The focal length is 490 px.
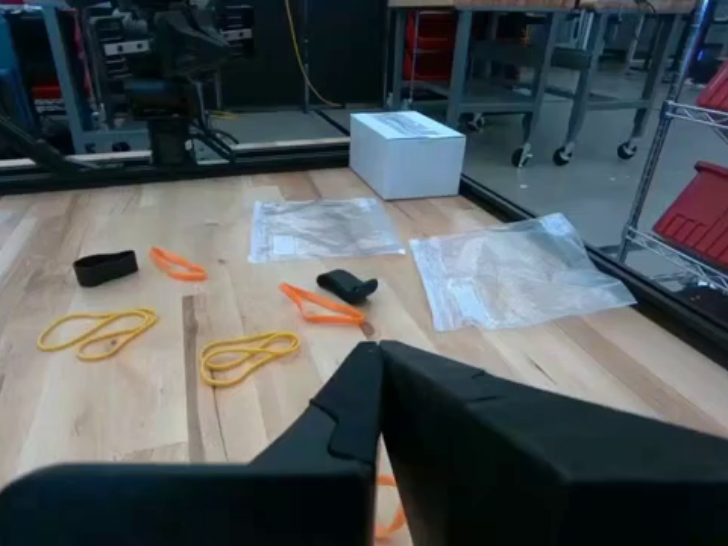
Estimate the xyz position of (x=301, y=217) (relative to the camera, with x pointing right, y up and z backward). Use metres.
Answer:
(-0.075, 0.065, -0.575)

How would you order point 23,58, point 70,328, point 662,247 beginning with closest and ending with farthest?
point 70,328 < point 662,247 < point 23,58

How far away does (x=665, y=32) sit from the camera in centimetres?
344.3

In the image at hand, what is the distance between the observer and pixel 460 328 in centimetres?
38.8

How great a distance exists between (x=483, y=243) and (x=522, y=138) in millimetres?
3320

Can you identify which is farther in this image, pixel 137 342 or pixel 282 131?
pixel 282 131

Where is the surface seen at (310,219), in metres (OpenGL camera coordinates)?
(-0.064, 0.063, -0.571)

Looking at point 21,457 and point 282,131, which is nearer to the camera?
point 21,457

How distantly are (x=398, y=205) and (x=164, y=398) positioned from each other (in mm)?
397

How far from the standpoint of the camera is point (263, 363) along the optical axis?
13.29 inches

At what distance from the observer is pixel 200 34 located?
475mm

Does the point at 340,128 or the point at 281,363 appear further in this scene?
the point at 340,128

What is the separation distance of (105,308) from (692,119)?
4.545 ft

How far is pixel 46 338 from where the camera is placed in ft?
1.150

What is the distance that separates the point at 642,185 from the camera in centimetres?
137.8

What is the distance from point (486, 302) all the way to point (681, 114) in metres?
1.169

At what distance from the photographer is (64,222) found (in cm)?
54.2

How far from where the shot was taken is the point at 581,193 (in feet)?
9.570

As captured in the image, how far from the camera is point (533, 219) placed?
20.28 inches

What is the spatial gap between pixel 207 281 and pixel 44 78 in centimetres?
256.2

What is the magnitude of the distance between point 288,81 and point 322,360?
4.157 metres

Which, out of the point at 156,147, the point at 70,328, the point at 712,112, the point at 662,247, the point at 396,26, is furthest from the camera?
the point at 396,26

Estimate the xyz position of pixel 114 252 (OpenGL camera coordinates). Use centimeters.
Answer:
(-25.3, 2.1, -48.1)
